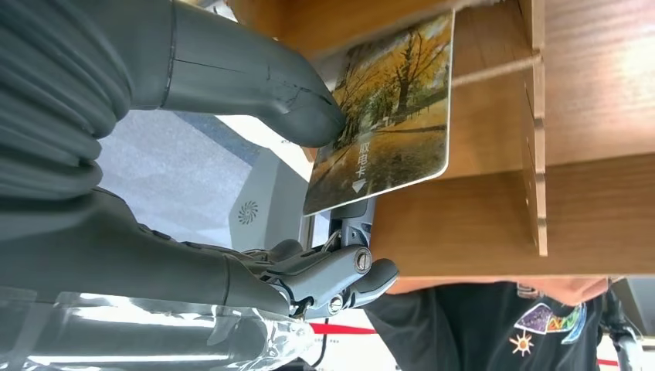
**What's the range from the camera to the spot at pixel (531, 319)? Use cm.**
approximately 51.4 centimetres

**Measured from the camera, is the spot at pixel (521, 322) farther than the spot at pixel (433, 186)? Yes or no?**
yes

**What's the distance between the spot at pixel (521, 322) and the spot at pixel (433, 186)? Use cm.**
approximately 44.4 centimetres

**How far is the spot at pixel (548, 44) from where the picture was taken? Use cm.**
approximately 12.7 centimetres

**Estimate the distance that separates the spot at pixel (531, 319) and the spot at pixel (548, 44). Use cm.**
approximately 52.1 centimetres

